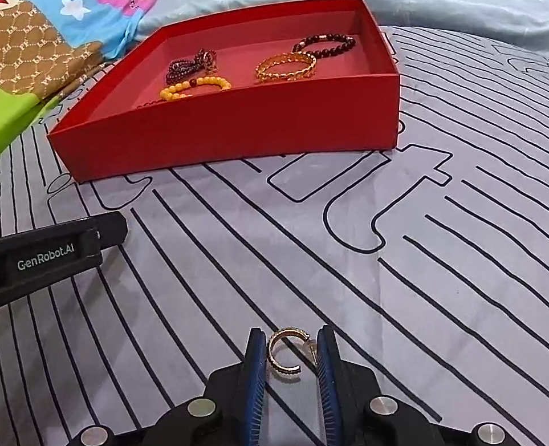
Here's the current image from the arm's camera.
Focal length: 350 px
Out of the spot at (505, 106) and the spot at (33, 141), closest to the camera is the spot at (505, 106).
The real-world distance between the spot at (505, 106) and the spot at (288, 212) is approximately 198 mm.
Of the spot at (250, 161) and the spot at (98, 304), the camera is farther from the spot at (250, 161).
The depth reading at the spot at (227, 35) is 378 mm.
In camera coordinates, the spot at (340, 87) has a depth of 177 mm.
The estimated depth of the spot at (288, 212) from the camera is 187 mm.
